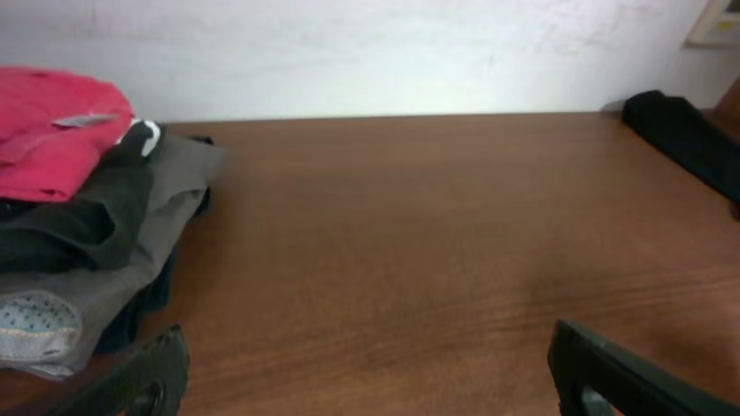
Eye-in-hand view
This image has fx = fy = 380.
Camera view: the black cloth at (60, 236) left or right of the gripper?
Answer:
Left
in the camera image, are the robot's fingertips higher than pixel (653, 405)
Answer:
Yes
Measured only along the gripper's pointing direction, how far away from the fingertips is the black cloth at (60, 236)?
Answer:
Roughly 12.5 centimeters
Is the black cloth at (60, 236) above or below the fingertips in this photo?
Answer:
Above
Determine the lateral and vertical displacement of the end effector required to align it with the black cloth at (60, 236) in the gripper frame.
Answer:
19.0 centimeters to the left, then 4.3 centimeters down
